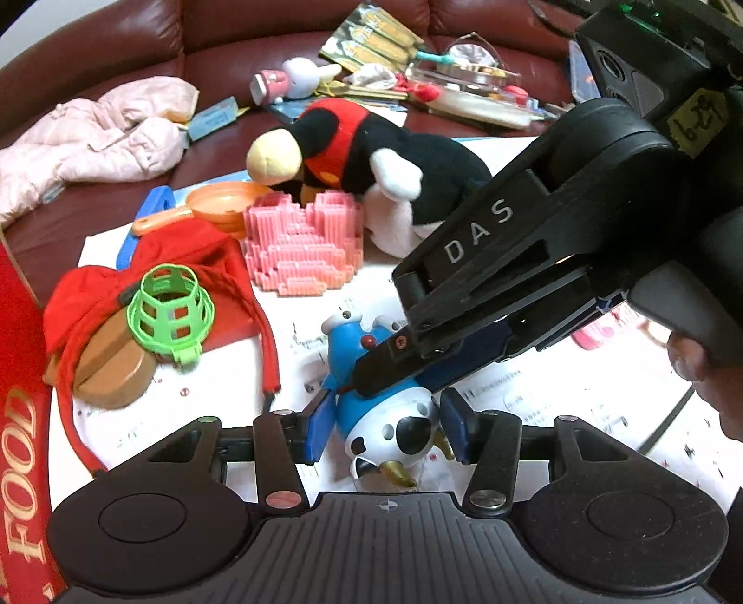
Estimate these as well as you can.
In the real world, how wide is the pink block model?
9.1 centimetres

